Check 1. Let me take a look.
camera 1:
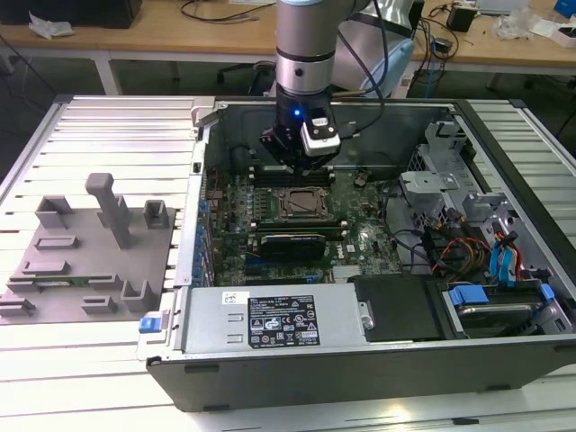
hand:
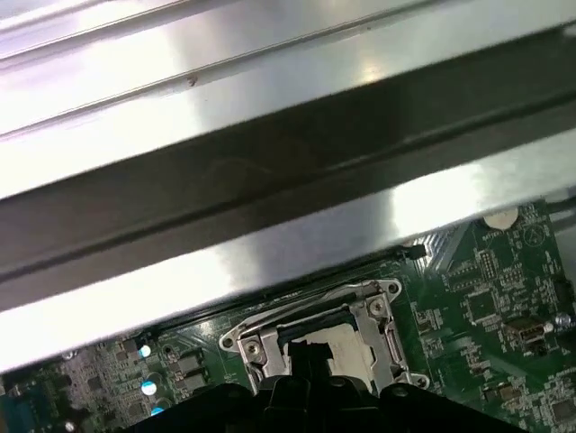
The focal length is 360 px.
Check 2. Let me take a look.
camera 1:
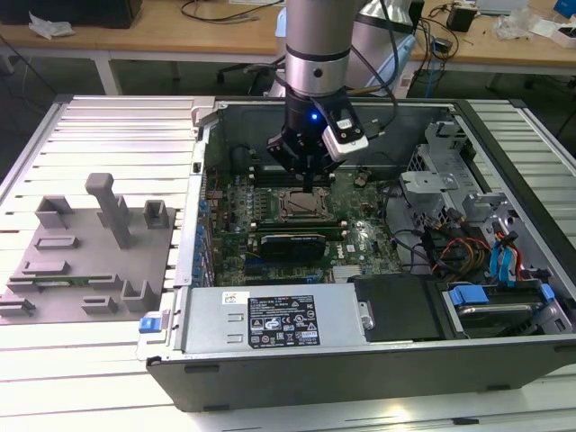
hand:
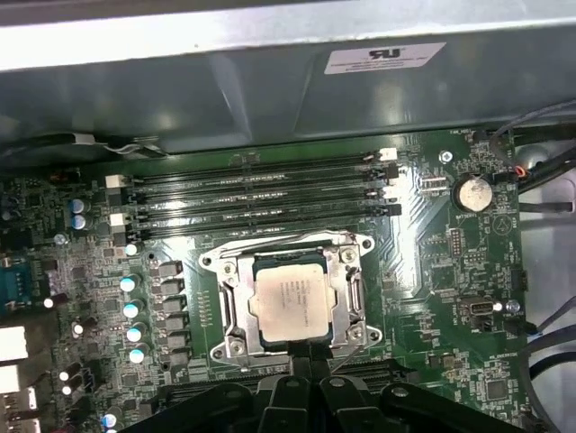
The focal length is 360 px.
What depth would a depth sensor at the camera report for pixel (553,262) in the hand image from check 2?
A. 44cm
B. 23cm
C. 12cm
B
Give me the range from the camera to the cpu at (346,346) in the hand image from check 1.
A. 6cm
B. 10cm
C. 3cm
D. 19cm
D
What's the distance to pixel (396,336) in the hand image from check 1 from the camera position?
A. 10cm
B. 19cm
B
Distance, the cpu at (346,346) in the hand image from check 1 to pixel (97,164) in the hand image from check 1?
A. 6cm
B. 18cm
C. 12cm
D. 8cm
B
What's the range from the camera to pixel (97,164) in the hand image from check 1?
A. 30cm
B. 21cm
B
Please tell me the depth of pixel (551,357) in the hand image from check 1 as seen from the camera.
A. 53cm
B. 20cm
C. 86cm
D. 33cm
B
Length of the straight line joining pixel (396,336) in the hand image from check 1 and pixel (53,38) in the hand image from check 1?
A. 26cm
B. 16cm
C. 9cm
A
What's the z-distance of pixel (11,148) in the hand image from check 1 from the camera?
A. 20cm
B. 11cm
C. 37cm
A
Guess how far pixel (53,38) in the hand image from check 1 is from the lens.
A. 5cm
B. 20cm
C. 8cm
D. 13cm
B
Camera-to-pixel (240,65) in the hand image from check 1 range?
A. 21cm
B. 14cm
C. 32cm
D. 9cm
A
